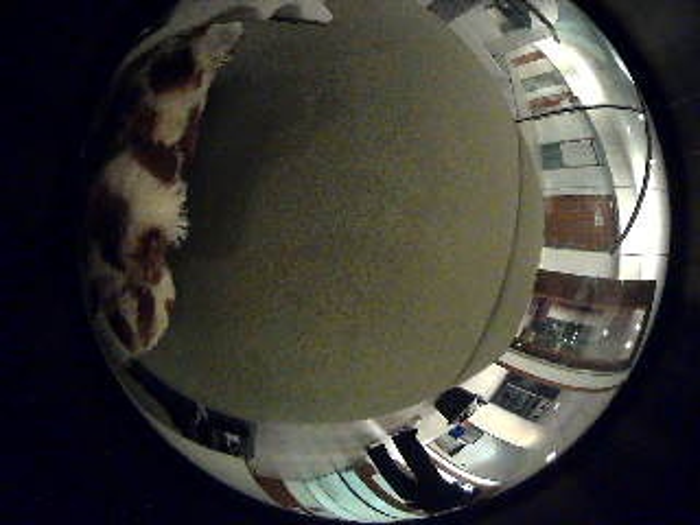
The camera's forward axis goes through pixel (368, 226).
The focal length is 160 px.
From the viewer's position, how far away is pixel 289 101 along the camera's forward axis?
0.250 ft

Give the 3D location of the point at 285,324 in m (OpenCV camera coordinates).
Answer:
(-0.051, 0.062, 0.082)

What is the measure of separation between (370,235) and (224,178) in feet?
0.301

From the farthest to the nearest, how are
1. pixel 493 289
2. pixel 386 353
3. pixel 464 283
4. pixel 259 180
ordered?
1. pixel 493 289
2. pixel 464 283
3. pixel 386 353
4. pixel 259 180

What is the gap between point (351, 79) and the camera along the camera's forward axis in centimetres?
9.2

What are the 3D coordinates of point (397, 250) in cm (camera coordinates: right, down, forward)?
(2.0, 1.9, 11.7)

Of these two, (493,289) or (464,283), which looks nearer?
(464,283)

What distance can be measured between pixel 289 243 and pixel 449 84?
23.8 cm

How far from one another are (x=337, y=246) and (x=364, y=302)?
45mm

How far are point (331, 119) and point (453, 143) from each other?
0.409 feet

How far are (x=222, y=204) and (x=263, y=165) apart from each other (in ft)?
0.099

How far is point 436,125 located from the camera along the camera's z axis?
133mm

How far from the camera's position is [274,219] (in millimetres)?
79

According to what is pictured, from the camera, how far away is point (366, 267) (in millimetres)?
106

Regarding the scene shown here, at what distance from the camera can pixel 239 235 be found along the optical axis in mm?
70

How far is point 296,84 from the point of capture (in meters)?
0.076

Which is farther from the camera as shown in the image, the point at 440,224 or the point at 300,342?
the point at 440,224

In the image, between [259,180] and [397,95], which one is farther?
[397,95]

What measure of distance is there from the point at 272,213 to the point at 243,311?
2.35 inches

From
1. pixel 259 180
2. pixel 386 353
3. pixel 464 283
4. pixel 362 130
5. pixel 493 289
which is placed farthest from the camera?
pixel 493 289

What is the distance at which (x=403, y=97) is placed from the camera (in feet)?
0.374

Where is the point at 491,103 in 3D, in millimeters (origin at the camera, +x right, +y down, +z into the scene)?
(227, -223, 212)

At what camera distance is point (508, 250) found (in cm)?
24.2
